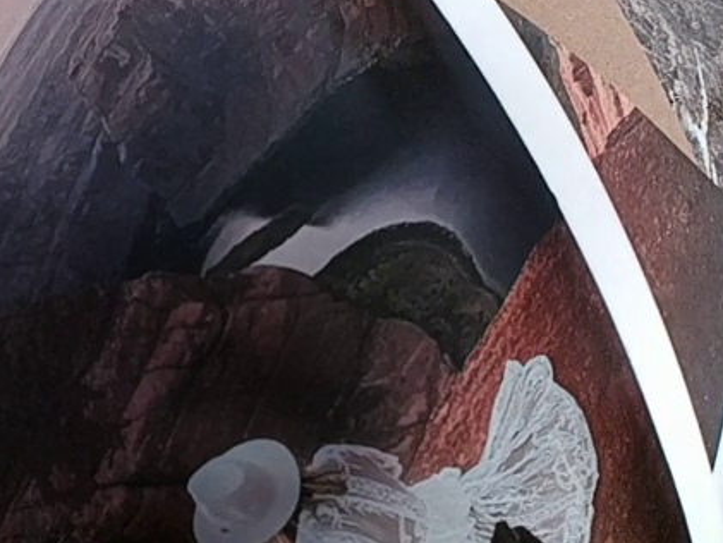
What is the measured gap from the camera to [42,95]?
0.10m

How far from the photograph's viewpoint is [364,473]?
121 mm

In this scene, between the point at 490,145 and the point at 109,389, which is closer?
the point at 109,389

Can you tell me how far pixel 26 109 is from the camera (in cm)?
9.6

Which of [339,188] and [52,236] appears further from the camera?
[339,188]

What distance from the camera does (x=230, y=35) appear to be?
0.12 meters

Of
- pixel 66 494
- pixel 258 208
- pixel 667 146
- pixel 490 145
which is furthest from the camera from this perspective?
pixel 667 146

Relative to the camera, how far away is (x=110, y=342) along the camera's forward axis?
0.10 metres

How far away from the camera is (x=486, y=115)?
14.8cm

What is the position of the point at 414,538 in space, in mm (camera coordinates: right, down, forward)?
(14, 60, 125)

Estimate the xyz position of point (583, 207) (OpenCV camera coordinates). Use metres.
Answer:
(0.064, -0.018, 0.161)

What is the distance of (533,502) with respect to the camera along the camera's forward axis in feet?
0.47

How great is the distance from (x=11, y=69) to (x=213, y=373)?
0.236 ft

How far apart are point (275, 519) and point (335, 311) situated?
4.4 centimetres

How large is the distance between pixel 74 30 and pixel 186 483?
0.304 feet

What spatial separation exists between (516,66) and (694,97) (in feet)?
0.37

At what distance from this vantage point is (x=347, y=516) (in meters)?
0.12

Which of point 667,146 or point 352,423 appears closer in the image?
point 352,423

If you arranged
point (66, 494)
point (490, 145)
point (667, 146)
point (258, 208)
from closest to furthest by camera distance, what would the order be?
point (66, 494)
point (258, 208)
point (490, 145)
point (667, 146)

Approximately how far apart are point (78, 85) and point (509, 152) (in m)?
0.11

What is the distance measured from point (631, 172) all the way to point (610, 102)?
0.076 ft

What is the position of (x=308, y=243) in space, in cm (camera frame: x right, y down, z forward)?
(-1.1, -0.6, 12.0)

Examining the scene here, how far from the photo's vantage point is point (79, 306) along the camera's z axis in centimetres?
9.8
